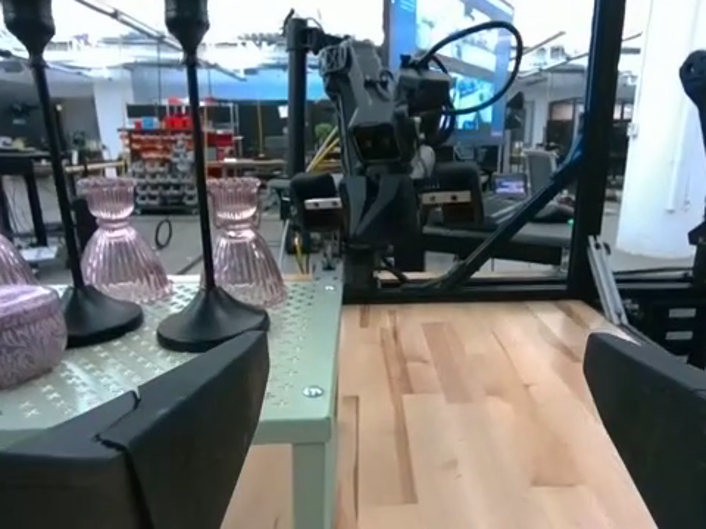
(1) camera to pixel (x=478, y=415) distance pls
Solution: ~42.0 centimetres
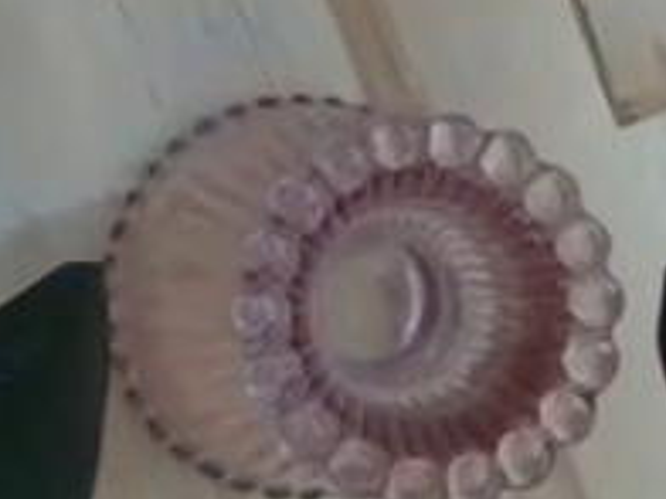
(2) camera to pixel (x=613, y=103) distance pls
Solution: ~20.6 centimetres
